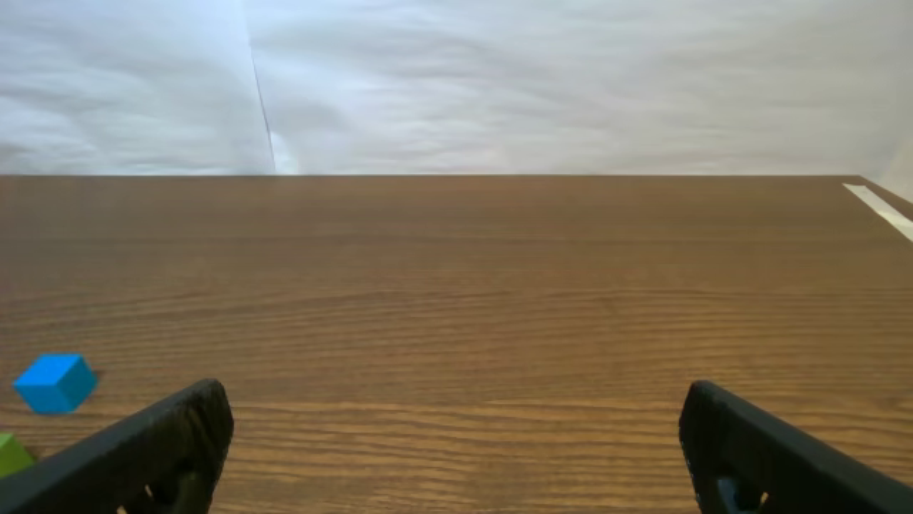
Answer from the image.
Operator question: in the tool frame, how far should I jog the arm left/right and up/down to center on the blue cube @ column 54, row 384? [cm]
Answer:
left by 25.5, then down by 13.3
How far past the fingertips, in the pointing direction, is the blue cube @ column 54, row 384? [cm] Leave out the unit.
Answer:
14.3
